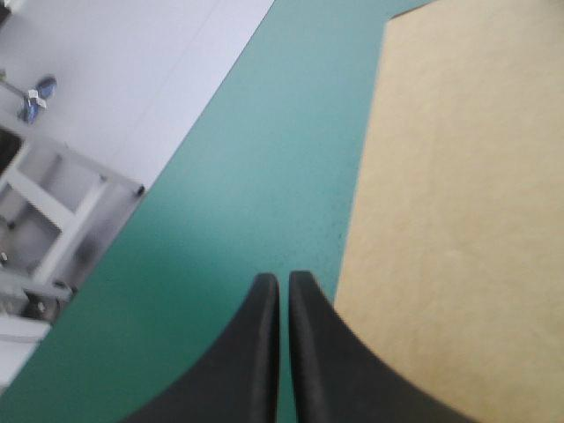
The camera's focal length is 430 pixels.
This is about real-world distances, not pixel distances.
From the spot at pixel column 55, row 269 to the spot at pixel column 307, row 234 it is 1.93 meters.
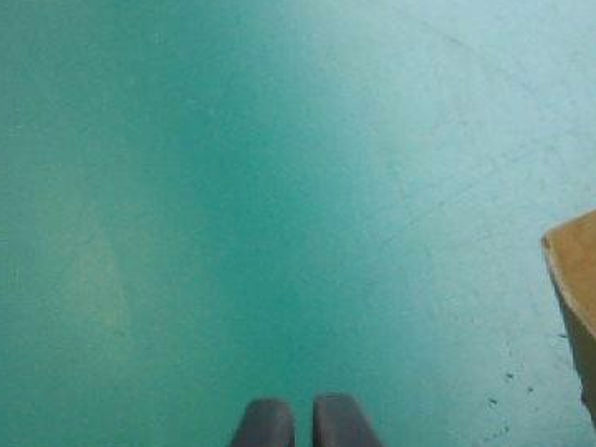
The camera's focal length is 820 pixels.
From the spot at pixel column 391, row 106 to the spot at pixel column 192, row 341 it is 0.16 meters.
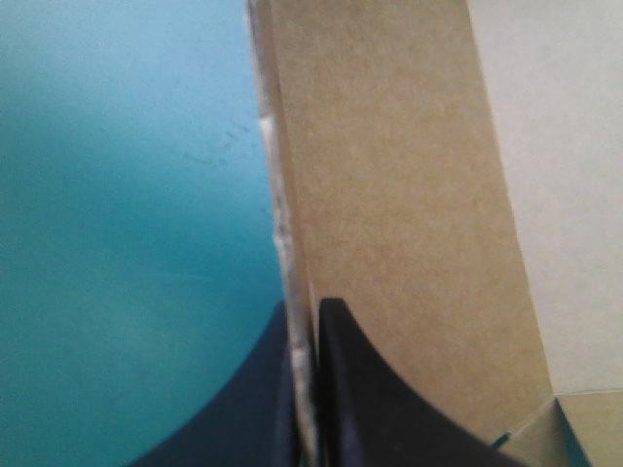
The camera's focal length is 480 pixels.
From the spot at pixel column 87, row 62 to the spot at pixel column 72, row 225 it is 0.12 meters.
